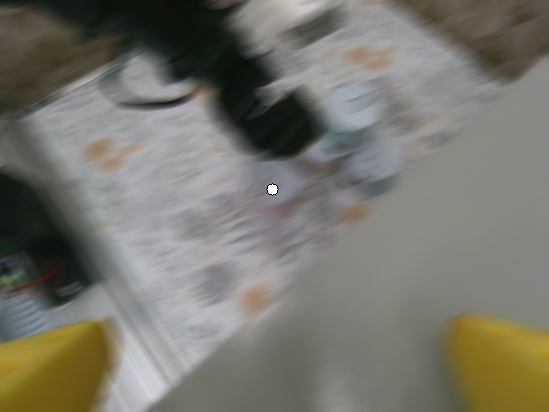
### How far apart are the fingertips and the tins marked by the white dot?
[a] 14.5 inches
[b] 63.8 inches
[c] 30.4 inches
[a]

